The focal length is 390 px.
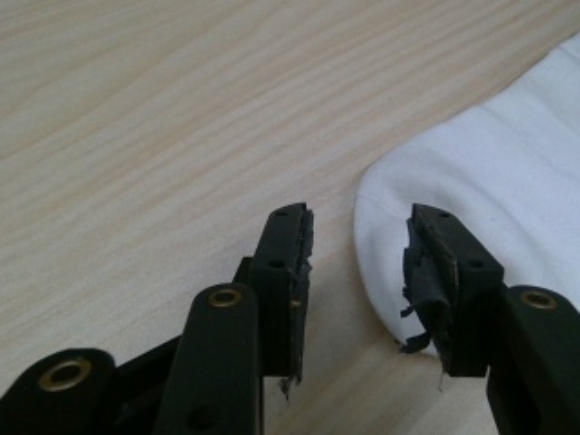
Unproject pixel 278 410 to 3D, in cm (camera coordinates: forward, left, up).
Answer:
(10.5, 0.3, -5.2)

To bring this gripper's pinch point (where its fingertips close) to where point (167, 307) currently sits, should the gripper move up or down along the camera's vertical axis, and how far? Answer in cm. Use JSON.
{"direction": "down", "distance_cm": 1.9}

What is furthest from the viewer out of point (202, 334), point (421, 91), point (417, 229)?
point (421, 91)

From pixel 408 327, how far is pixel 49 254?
0.111m

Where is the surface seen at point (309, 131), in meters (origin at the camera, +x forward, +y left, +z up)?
(0.147, -0.007, 0.032)

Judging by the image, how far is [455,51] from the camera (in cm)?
16.6

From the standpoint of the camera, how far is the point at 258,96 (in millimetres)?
154

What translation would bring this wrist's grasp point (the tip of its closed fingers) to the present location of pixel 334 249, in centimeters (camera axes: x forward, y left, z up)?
(1.3, 0.6, -0.3)

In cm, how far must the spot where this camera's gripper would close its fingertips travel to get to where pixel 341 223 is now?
1.8

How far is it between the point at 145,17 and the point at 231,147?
80 millimetres

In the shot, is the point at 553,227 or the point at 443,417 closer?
the point at 443,417

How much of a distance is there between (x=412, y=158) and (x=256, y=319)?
3.65 inches

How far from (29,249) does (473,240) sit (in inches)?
5.03

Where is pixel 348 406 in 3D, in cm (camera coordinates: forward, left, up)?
(10.5, -1.6, -5.1)

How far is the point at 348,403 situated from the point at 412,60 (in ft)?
0.445

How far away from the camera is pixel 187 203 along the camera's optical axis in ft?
0.440

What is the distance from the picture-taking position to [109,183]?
0.138 m

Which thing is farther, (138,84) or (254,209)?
(138,84)

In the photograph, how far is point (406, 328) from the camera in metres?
0.112

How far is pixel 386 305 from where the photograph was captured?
0.115 m

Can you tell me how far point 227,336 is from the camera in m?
0.061

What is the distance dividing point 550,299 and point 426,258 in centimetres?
2.6

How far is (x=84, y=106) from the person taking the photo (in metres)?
0.153

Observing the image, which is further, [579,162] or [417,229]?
[579,162]

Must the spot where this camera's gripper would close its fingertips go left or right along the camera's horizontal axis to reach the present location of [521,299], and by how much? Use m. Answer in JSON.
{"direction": "right", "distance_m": 0.020}

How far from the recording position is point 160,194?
0.445 ft

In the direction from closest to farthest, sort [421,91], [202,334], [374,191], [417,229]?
[202,334] → [417,229] → [374,191] → [421,91]
